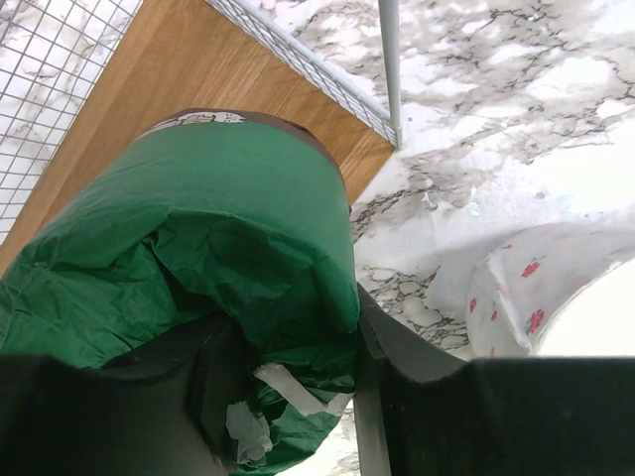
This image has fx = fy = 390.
Distance from camera: which is greater, point [534, 162] or point [255, 417]? Answer: Point [534, 162]
what depth is point [4, 249] at
Give it in cm. Answer: 29.4 centimetres
What depth does the camera see point [16, 225] at in cm? Answer: 29.1 centimetres
closer to camera: point [537, 290] or point [495, 95]? Answer: Point [537, 290]
From where this photo was taken, how far away is point [246, 397] in cm? Answer: 10.0 centimetres
Give the 3D distance separating point [246, 397] and point [4, 249]. Give it in cm. Answer: 29.7 centimetres
